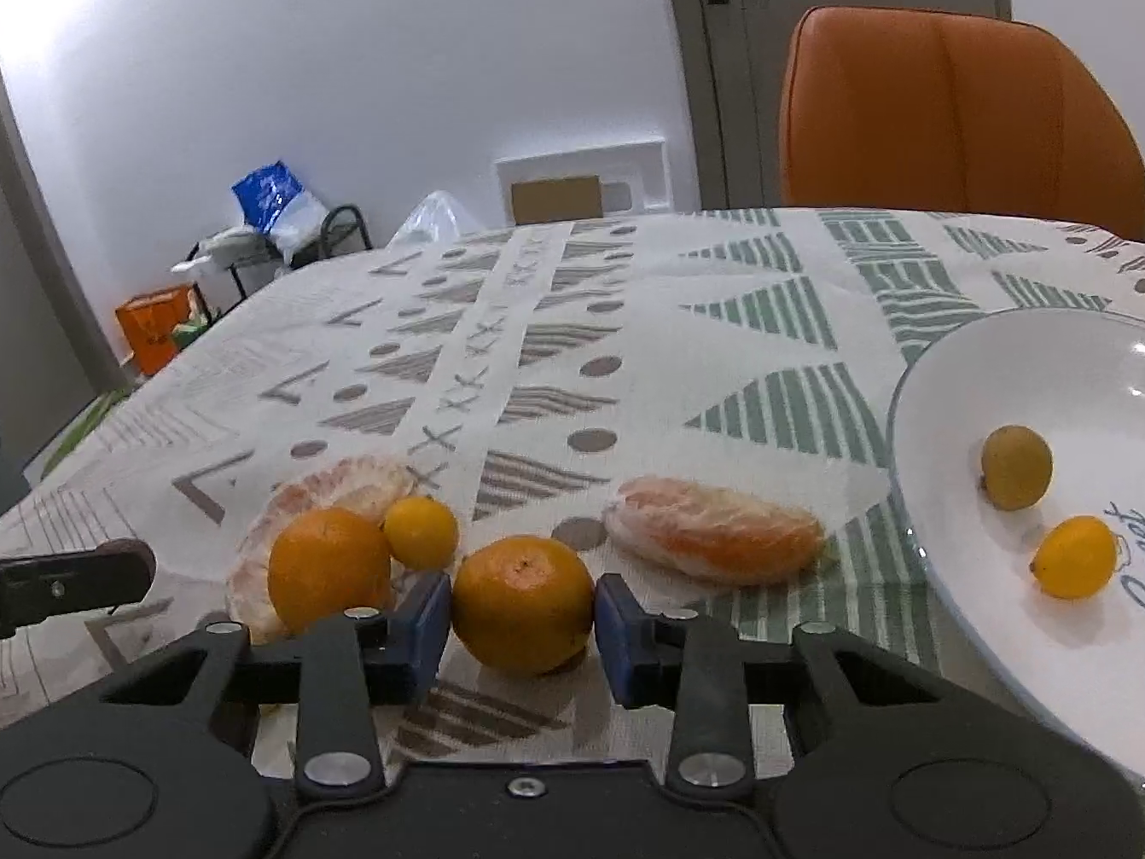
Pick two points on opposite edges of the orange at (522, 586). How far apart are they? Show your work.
Actual size ≈ 3.7 cm
Edges: (522, 536), (522, 675)
Size in pixels = 675 - 536 = 139 px
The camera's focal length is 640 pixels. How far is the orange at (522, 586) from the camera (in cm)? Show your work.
Distance = focal length * actual size / size in pixels = 640 * 3.7 / 139 = 17.0 cm
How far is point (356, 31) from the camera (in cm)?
147.5
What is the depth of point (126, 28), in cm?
155.3
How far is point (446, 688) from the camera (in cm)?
16.9
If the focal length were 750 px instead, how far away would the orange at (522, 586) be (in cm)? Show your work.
Distance = focal length * actual size / size in pixels = 750 * 3.7 / 139 = 20.0 cm
